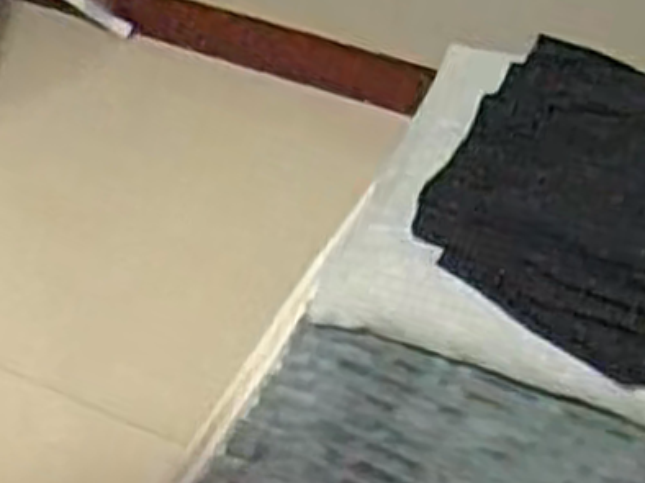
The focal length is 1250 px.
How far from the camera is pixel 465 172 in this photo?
0.970 metres

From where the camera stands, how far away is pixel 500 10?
1754 mm

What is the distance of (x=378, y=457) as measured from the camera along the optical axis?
85.9 cm

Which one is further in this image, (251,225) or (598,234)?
(251,225)

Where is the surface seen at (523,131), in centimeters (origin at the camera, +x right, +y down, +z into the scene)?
(16.0, -8.7, 99.3)

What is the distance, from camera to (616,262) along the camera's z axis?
0.887 metres

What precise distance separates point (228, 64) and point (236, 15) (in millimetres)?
90

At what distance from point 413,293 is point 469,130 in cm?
17.5

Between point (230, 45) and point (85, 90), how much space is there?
0.275 metres

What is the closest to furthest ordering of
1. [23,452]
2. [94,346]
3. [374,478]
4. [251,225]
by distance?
[374,478]
[23,452]
[94,346]
[251,225]

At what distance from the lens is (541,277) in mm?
889

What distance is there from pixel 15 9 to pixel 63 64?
11.9 cm

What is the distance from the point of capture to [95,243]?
1.903 meters

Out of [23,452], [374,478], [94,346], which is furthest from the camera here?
[94,346]

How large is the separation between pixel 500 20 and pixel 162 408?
715 mm

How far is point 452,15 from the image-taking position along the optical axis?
1.799 metres

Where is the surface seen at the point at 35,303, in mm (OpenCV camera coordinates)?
(-404, 88, 1771)

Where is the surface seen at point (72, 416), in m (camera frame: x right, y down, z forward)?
(-0.303, 0.213, 1.520)

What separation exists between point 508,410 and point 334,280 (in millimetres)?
163

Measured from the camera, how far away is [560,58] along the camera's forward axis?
1036 millimetres

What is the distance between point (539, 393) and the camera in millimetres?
877

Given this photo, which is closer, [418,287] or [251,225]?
[418,287]

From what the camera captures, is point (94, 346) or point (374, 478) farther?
point (94, 346)
